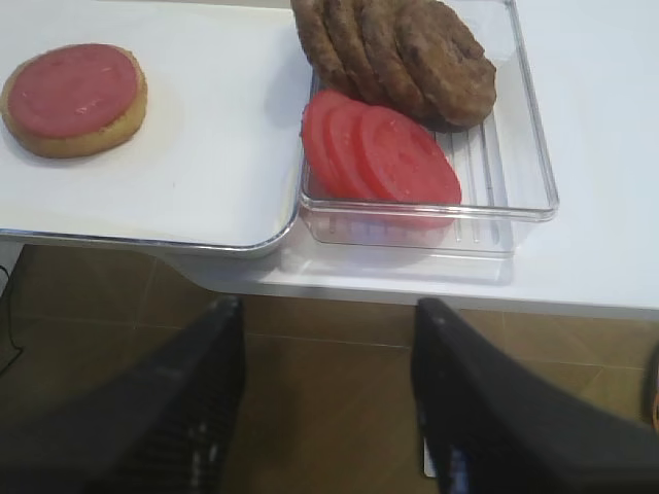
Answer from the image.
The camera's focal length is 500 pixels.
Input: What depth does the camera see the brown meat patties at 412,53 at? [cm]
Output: 30.1 centimetres
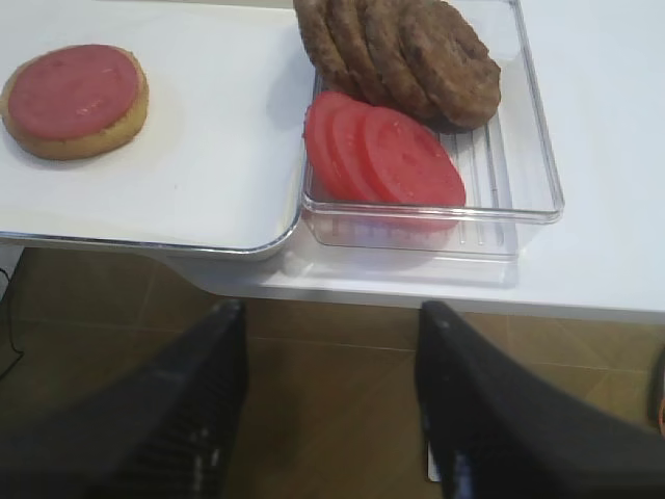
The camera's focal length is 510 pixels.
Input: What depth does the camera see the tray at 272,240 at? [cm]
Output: 27.1 centimetres
